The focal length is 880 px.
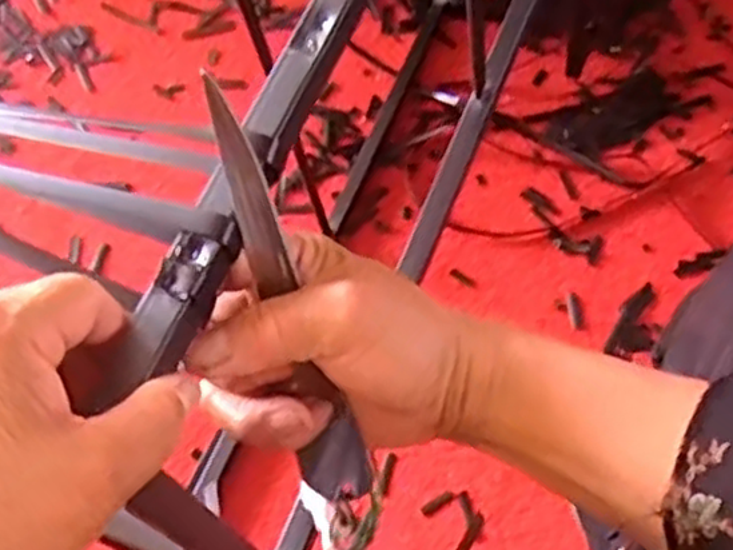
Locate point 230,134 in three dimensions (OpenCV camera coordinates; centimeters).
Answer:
(-4.1, -4.2, 26.5)

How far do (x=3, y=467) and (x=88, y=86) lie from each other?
0.820m

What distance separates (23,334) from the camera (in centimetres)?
23.2

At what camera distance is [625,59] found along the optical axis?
100.9 cm

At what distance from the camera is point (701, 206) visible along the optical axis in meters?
0.933

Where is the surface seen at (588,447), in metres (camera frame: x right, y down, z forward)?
(0.075, 0.058, 0.294)

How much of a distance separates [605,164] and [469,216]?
0.166m

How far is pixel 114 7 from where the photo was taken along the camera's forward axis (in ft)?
3.347

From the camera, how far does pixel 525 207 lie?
3.032ft

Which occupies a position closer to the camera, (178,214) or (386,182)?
(178,214)

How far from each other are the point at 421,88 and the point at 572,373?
73.2 cm

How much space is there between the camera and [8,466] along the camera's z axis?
0.215 meters

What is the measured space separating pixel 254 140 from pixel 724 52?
894 millimetres

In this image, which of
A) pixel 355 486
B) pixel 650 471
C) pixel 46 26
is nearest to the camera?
pixel 650 471

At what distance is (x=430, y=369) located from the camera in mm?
294

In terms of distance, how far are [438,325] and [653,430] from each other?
7.9cm

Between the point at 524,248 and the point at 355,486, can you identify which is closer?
the point at 355,486

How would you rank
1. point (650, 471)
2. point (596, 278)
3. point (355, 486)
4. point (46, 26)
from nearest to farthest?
point (650, 471) → point (355, 486) → point (596, 278) → point (46, 26)

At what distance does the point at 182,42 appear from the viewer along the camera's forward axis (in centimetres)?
100.8

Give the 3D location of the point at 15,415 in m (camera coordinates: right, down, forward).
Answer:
(-0.088, 0.035, 0.222)

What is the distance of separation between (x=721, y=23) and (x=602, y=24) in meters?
0.163

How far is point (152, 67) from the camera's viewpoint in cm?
98.2

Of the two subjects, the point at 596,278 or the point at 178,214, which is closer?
the point at 178,214
